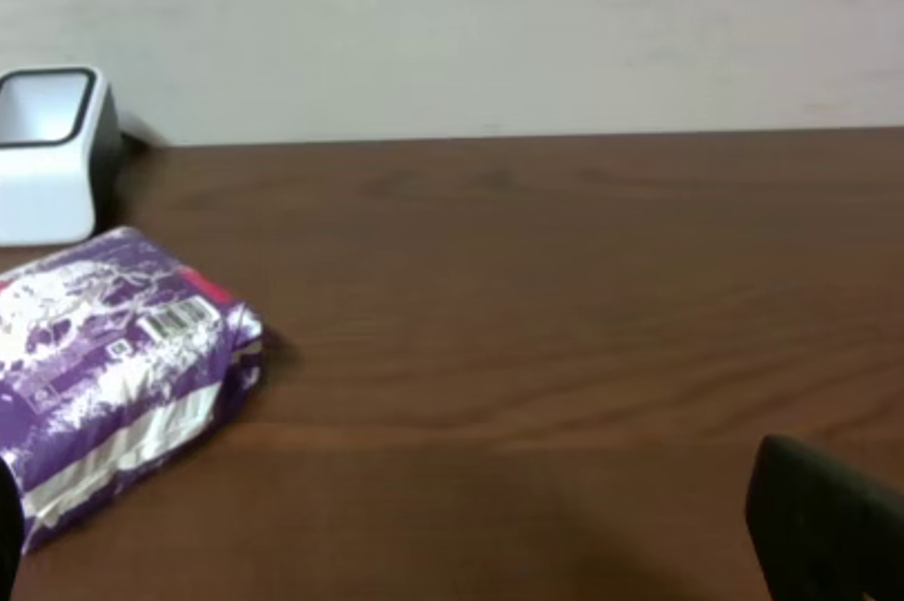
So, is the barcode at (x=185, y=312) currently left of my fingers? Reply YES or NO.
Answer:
YES
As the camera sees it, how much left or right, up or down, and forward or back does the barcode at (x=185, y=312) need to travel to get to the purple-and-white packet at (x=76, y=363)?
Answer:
3.5 cm left / 1.7 cm down / 3.0 cm back
